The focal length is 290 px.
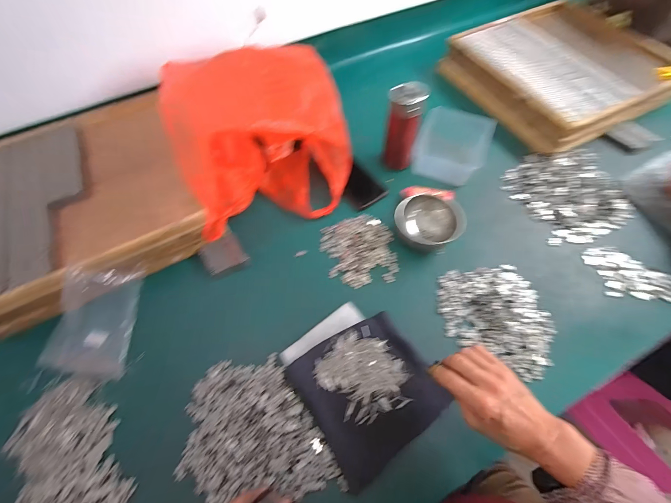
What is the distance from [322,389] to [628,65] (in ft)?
3.08

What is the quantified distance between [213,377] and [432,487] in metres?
0.34

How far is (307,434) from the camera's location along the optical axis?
40.7cm

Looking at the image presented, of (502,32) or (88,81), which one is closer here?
(88,81)

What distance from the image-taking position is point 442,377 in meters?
0.35

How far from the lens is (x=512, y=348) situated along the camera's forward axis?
45.8 centimetres

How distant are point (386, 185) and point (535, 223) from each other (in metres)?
0.30

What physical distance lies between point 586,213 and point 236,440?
71.4 cm

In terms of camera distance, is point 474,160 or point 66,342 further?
point 474,160

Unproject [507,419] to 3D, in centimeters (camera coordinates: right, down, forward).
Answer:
(18.2, 17.7, 31.1)

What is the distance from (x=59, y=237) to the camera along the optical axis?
52.2 centimetres

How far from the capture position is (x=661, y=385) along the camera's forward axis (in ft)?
1.93

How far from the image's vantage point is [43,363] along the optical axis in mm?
471

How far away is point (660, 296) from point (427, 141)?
1.585ft

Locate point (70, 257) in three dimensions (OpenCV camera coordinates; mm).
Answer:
(-483, 11, 536)

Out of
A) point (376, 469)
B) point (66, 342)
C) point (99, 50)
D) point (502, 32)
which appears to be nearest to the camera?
point (376, 469)

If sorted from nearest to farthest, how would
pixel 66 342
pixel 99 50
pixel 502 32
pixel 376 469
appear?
pixel 376 469 < pixel 66 342 < pixel 99 50 < pixel 502 32

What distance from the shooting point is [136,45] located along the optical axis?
639mm

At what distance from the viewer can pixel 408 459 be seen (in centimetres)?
39.0

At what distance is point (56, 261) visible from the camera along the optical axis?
1.695 ft

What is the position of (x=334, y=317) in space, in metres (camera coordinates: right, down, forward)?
(-0.002, 0.108, 0.482)

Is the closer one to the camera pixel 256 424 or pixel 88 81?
pixel 256 424

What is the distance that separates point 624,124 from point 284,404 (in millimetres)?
905
